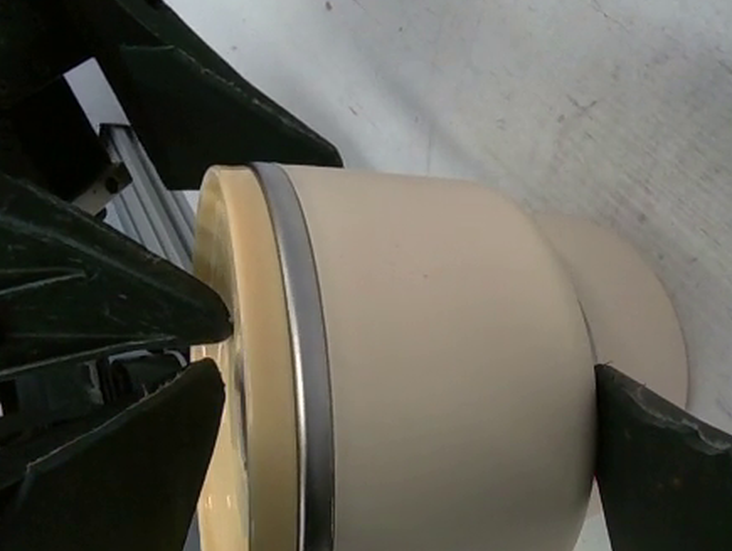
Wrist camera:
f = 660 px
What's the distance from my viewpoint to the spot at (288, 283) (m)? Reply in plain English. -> Close to 0.121m.
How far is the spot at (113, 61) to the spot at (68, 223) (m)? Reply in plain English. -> My estimate is 0.087m.
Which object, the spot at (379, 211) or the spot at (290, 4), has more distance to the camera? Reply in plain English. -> Looks like the spot at (290, 4).
